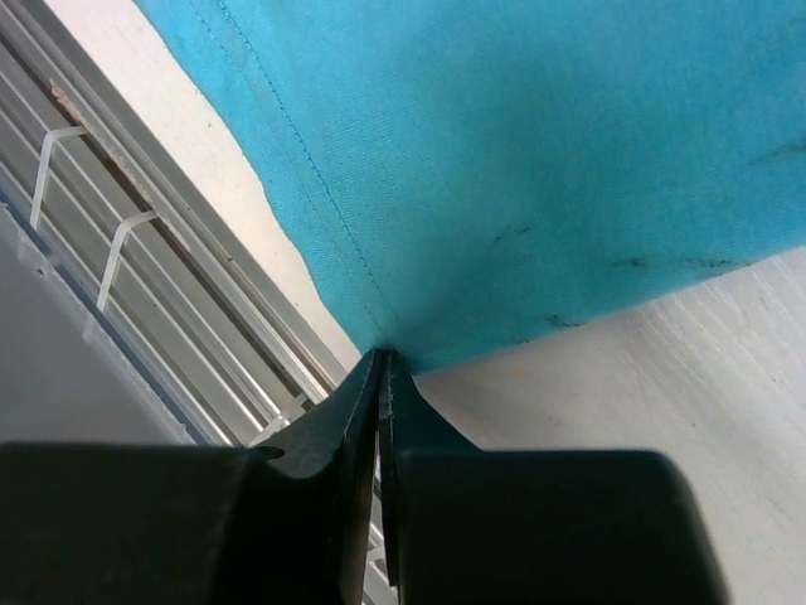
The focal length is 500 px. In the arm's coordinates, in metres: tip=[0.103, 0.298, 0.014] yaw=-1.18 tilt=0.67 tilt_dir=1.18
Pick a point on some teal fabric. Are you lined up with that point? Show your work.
Teal fabric: at (496, 173)
Where the gripper would land if lowered vertically: (388, 359)
Offset right in the image ≈ 0.032 m
Offset up in the image ≈ 0.060 m
Image right, in the arm's axes = (cos(yaw), sin(yaw)) = (cos(-1.18), sin(-1.18)) = (0.381, -0.925)
Image up, in the arm's axes = (-sin(yaw), cos(yaw)) = (0.925, 0.381)
Move = offset right × image right + offset up × image up = 0.032 × (0.381, -0.925) + 0.060 × (0.925, 0.381) = (0.068, -0.007) m
New position = tip + move = (0.103, 0.298) + (0.068, -0.007) = (0.171, 0.291) m
Length of the move = √(0.068² + (-0.007)²) = 0.068 m
Lined up (within 0.02 m)? 0.068 ≥ 0.02, so no
